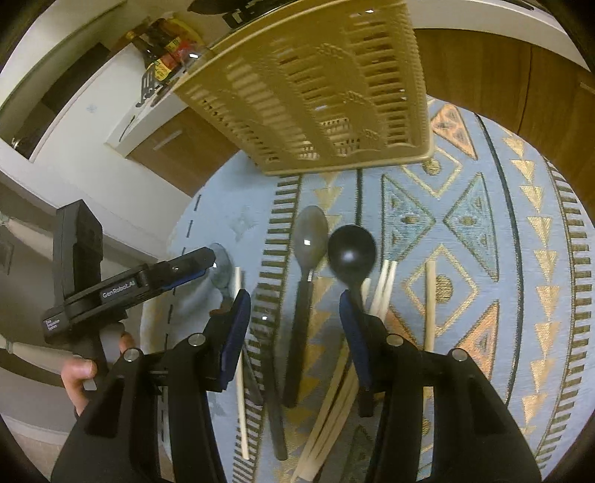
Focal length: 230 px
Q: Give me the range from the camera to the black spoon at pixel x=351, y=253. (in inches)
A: 6 inches
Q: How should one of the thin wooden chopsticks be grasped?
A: Gently, around the middle of its length.
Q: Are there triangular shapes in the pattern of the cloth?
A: Yes, the pattern of the cloth includes triangles.
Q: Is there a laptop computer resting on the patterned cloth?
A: No, there is no laptop computer on the cloth.
